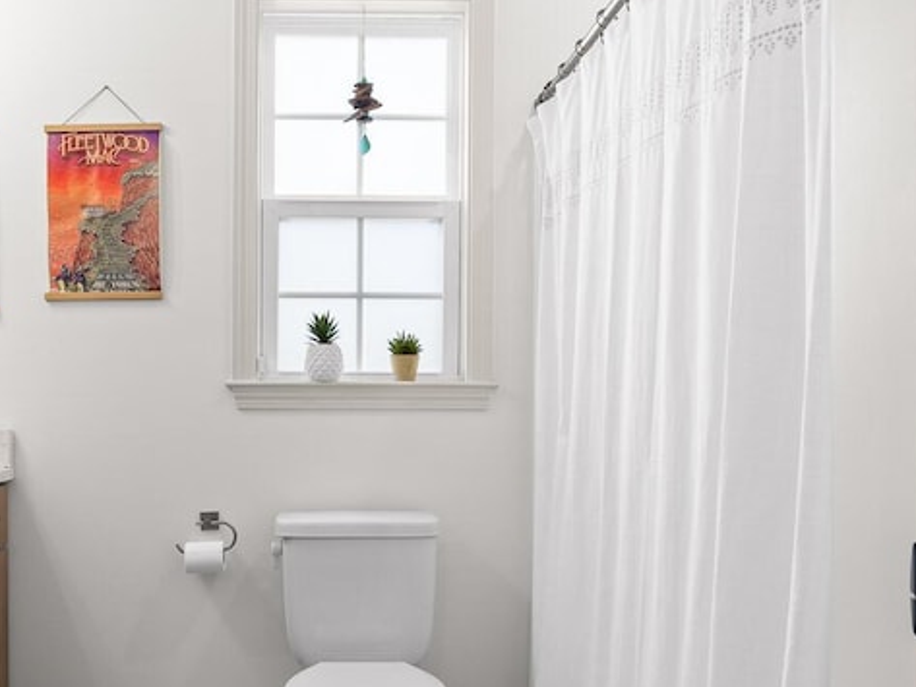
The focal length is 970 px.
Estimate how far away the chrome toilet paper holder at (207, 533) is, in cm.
242.4
